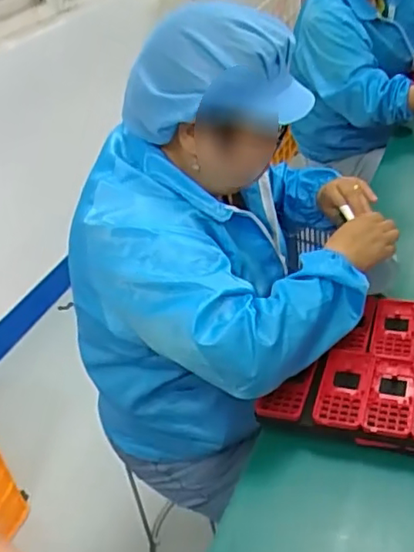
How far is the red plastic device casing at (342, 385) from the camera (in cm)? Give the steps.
Edges: (351, 351), (334, 428)
Actual size ~ 10.4 cm
Apparent size = sqrt((351 - 334)**2 + (428 - 351)**2) = 79 px
Focal length ~ 590 px
Distance from the camera = focal length * actual size / apparent size = 590 * 10.4 / 79 = 77.7 cm
